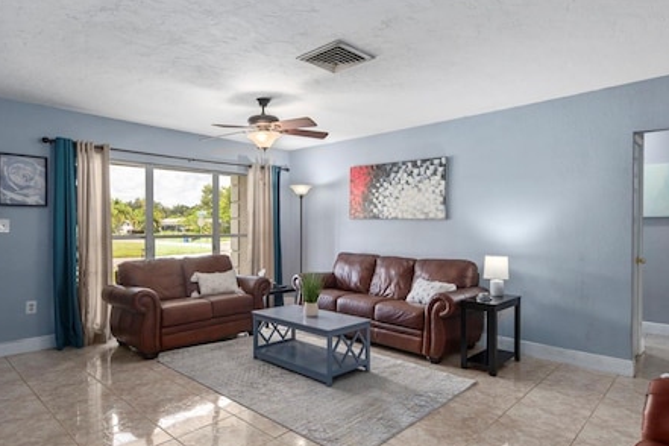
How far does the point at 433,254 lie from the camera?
211 inches

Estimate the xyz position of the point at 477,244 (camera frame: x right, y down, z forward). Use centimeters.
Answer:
(159, 25, 497)

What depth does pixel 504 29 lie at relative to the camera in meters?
2.87

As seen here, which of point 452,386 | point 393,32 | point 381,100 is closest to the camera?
point 393,32

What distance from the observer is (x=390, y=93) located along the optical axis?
413 cm

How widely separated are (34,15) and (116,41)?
0.49m

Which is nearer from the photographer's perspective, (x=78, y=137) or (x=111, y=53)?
(x=111, y=53)

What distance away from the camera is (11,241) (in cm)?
420

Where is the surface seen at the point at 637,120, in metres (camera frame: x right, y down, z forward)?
(2.61, -0.88, 3.94)

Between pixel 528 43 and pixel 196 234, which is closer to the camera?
pixel 528 43

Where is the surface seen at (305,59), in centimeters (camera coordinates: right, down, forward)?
(-22, -122, 326)

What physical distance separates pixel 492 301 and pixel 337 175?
3.06 meters

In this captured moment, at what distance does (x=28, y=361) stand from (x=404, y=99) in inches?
174

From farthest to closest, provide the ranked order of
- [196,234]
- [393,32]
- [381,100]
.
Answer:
[196,234]
[381,100]
[393,32]

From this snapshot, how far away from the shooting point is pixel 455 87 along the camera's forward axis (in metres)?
4.00

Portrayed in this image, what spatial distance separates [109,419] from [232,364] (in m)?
1.26

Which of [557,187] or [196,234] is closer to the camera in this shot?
[557,187]

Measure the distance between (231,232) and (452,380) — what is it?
12.7 feet

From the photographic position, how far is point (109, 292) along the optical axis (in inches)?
173

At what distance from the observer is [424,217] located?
5.36 meters

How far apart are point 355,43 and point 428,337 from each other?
8.77 ft

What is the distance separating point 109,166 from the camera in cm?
488

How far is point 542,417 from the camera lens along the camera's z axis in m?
3.02
